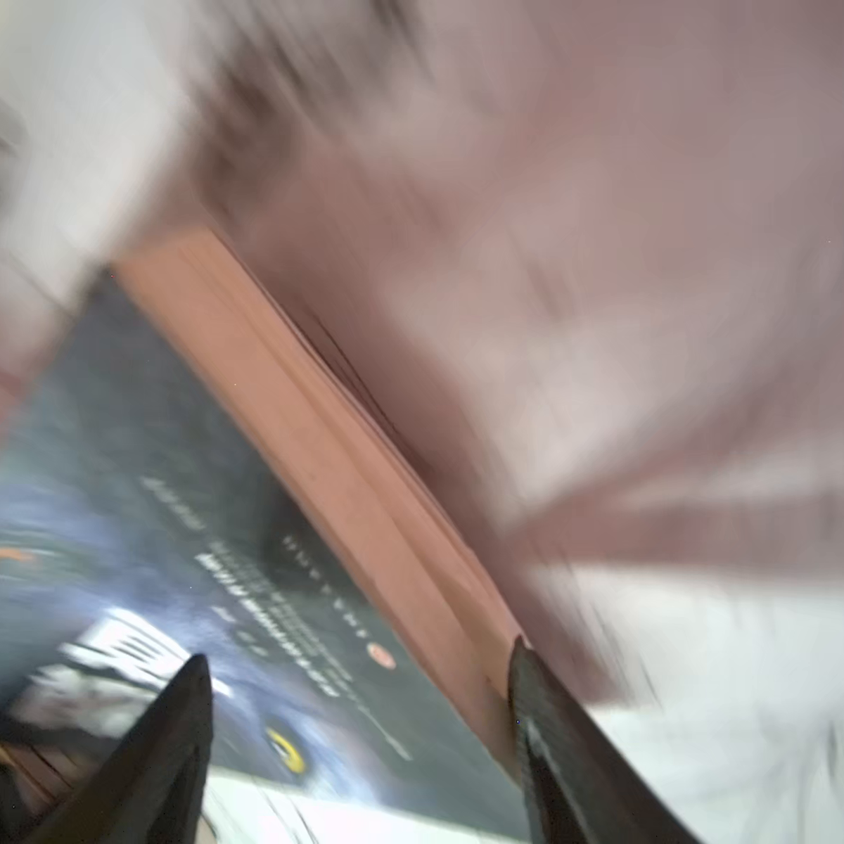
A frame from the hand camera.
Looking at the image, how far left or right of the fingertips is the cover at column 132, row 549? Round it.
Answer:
left by 5 cm
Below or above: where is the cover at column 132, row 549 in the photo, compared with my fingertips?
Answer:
above
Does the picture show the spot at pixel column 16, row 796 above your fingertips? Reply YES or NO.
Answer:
NO
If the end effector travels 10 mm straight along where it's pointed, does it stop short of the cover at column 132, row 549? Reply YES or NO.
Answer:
YES
